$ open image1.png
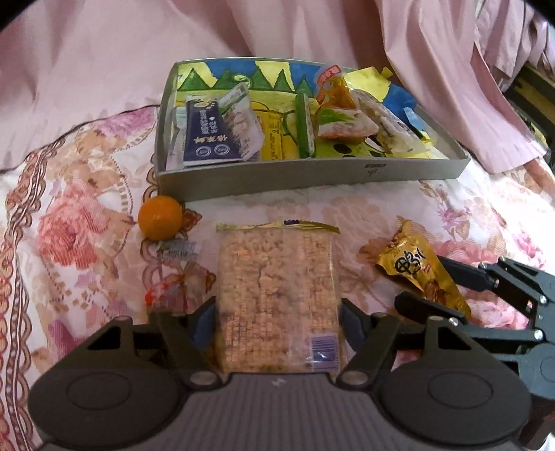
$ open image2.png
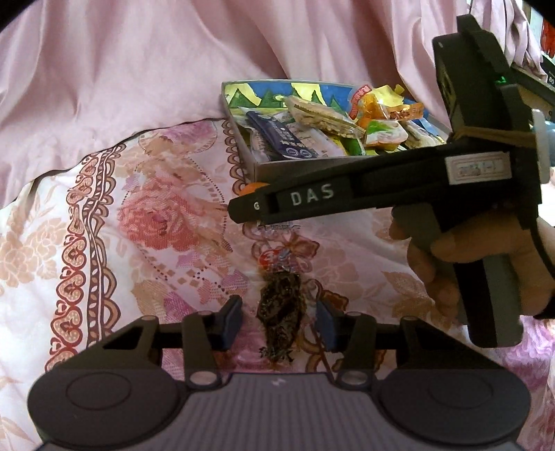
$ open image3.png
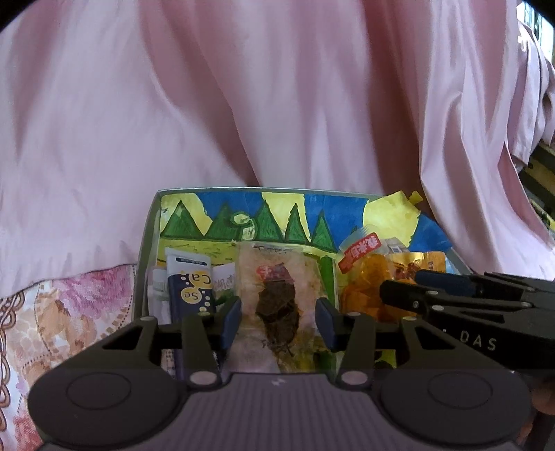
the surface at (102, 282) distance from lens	0.187 m.
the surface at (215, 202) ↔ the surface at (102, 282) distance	0.147 m.
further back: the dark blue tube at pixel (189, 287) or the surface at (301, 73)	The surface at (301, 73).
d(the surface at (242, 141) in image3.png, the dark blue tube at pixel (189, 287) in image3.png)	0.168 m.
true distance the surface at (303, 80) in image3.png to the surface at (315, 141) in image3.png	0.076 m.
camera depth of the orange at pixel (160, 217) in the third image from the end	0.161 m.
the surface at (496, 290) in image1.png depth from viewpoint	0.143 m.
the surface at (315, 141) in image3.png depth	0.288 m.
